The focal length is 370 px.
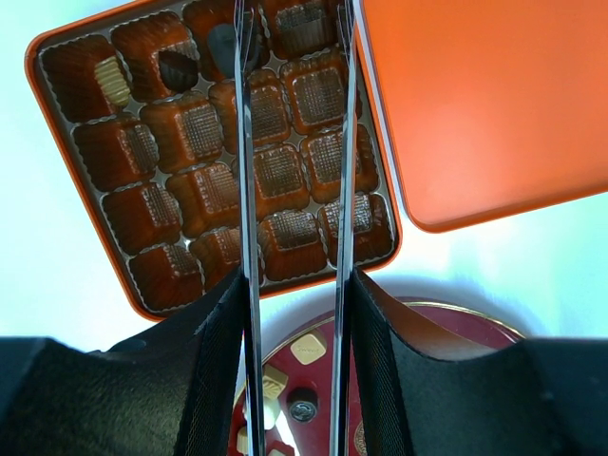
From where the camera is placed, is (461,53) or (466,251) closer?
(461,53)

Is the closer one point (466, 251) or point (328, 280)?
point (328, 280)

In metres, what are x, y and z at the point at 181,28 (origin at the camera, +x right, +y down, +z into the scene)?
(-0.074, -0.121, 0.223)

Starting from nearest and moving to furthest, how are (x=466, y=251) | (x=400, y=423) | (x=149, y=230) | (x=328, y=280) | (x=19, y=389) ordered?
1. (x=19, y=389)
2. (x=400, y=423)
3. (x=328, y=280)
4. (x=149, y=230)
5. (x=466, y=251)

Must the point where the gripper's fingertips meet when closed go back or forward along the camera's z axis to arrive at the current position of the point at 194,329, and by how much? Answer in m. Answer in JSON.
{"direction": "back", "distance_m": 0.065}

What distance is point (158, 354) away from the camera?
2.53 inches

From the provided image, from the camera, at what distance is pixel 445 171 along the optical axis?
26.9 cm

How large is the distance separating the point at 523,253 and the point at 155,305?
27.6 cm

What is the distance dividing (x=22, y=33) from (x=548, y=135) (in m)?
0.368

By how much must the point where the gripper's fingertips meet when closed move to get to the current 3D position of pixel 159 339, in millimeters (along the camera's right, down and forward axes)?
(-27, 5, -72)

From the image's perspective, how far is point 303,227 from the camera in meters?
0.277

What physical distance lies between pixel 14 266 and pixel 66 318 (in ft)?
0.192

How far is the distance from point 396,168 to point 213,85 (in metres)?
0.137

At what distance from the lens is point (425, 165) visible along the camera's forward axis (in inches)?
10.54

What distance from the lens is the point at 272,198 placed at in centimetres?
27.1

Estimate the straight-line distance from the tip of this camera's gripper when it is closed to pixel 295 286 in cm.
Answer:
9.2

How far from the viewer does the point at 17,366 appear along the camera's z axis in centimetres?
3.3

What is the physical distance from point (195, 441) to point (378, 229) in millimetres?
206

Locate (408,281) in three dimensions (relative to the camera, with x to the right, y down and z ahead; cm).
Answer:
(8.3, 4.1, 29.7)

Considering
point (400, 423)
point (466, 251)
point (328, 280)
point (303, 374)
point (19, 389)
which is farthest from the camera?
point (303, 374)

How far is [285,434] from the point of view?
0.337m

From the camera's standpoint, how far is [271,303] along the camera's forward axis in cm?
30.5

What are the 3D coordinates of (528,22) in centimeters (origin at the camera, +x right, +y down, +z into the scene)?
(14.5, -13.5, 23.9)

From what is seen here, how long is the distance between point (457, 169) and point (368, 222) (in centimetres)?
7.5

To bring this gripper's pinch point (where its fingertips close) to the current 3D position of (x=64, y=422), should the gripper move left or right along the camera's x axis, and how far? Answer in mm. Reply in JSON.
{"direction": "left", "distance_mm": 20}

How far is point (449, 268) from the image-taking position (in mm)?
293

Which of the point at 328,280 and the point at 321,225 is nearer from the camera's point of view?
the point at 328,280
